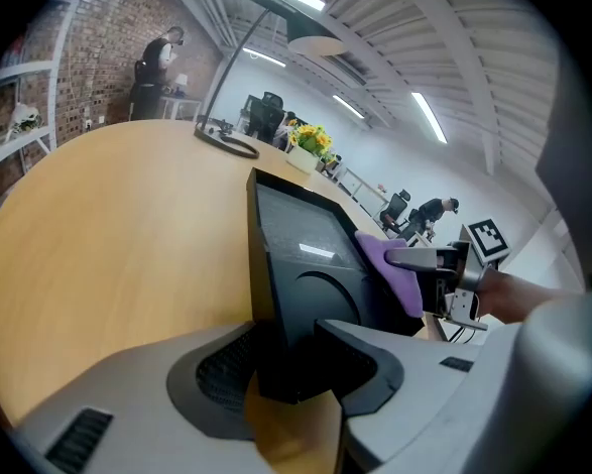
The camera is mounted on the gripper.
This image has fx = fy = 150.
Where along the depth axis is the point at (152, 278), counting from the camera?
I'd say 89 millimetres.
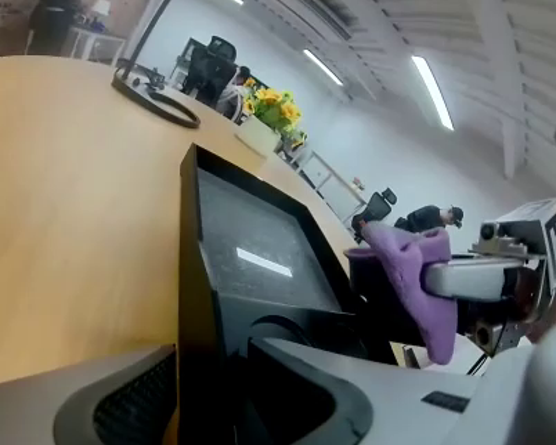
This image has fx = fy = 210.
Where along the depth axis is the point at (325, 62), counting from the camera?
I'd say 4378 millimetres.
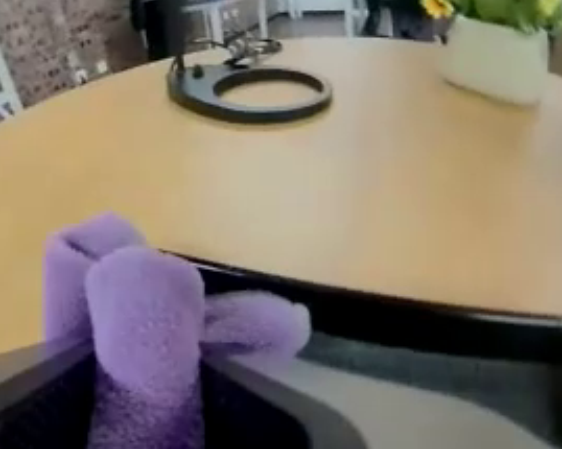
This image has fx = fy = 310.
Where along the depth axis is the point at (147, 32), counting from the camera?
I'd say 1987 millimetres.
